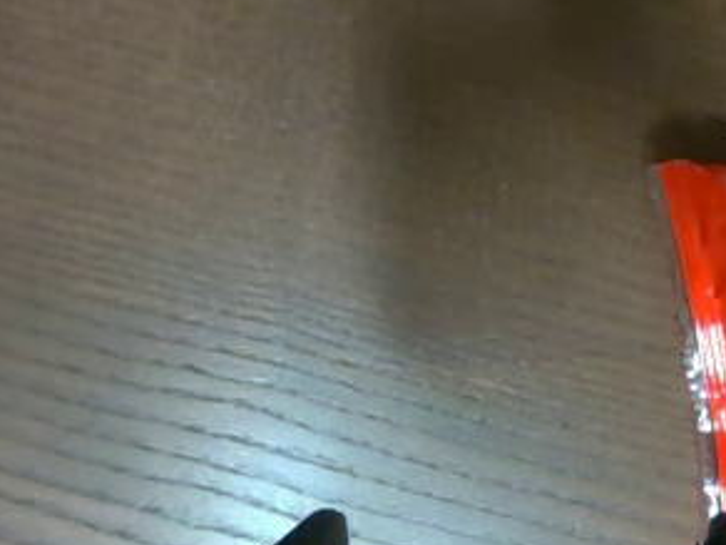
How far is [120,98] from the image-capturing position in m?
0.194

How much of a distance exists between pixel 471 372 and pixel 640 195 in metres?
0.059

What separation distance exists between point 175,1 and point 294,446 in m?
0.105

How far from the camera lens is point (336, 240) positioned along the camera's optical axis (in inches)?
7.56

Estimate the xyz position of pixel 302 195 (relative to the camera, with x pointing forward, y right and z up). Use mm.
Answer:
(192, -13, 18)

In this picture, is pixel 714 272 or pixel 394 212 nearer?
pixel 714 272

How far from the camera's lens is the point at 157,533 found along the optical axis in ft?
0.656

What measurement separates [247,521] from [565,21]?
0.140 meters

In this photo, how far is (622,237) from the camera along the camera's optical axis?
0.187 m

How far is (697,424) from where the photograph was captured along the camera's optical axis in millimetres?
188

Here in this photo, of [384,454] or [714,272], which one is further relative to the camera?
[384,454]

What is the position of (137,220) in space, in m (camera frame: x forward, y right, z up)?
(0.195, -0.049, 0.012)

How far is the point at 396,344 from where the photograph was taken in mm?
193

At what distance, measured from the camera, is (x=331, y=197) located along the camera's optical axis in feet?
0.629

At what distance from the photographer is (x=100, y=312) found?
0.197m

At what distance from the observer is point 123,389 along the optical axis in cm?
19.8

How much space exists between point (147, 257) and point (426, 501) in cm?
8.6

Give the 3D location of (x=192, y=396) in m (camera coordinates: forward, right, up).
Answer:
(0.197, -0.038, -0.029)

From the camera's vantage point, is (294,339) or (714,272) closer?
(714,272)

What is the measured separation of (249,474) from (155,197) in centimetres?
6.7

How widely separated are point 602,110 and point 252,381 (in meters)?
0.104
